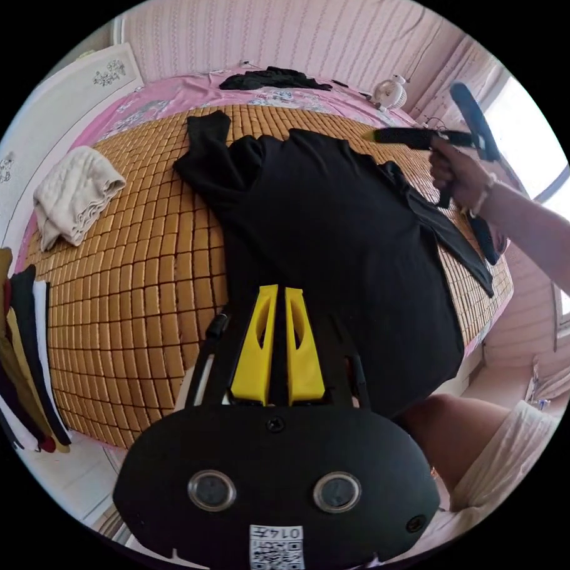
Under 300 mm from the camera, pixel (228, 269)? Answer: yes
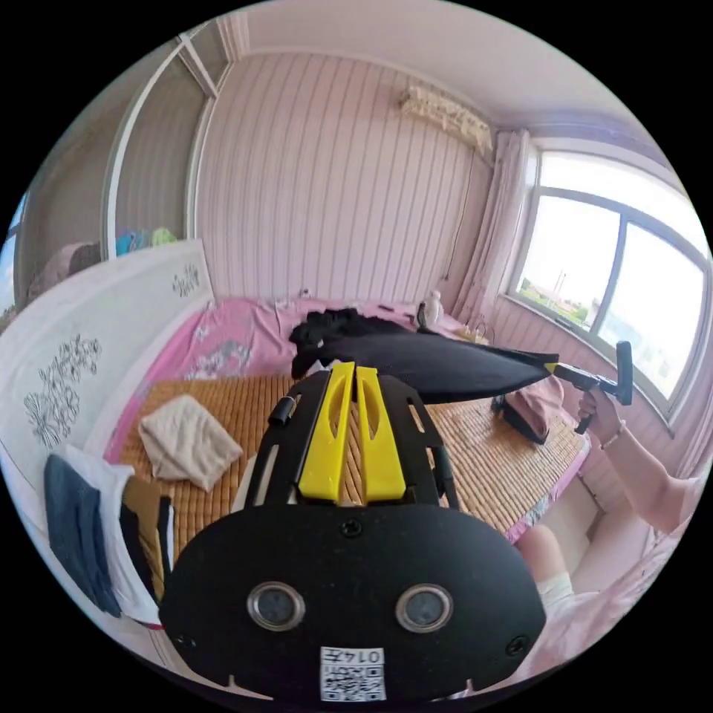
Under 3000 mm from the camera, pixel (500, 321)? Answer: yes
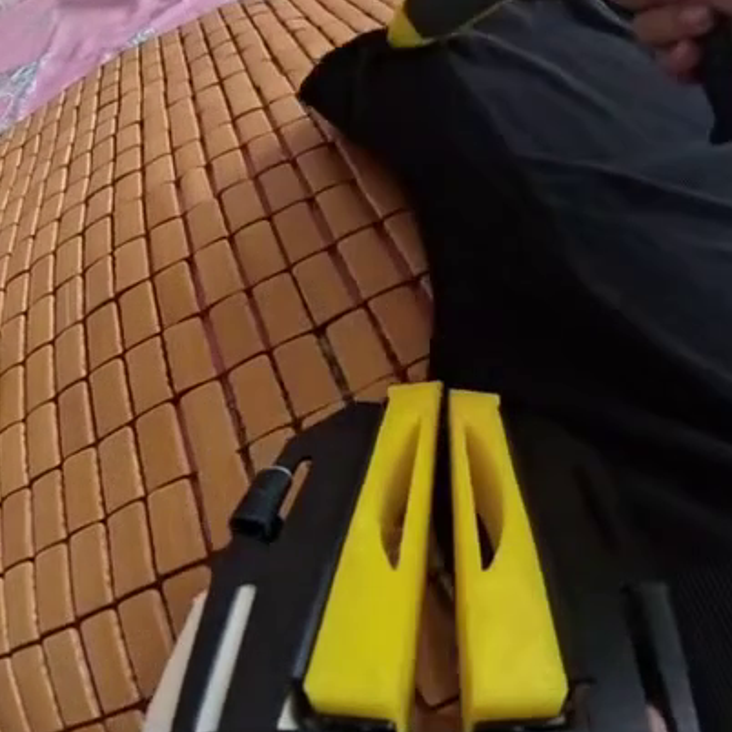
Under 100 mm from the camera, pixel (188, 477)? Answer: no
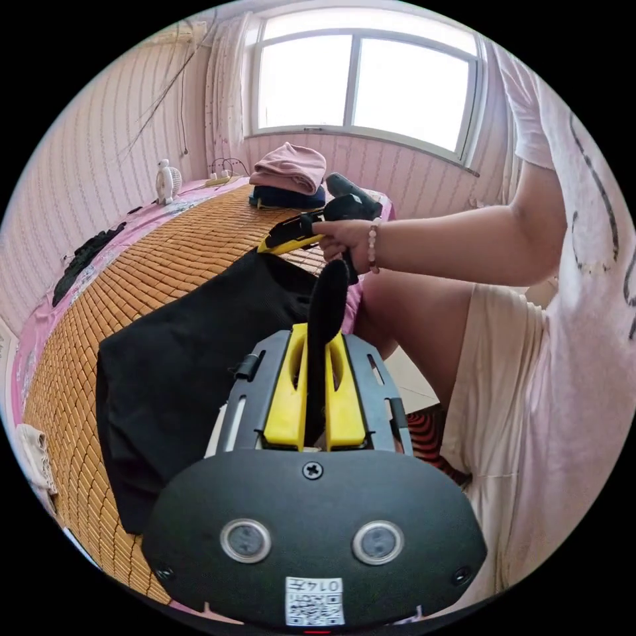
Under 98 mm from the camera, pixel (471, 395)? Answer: no
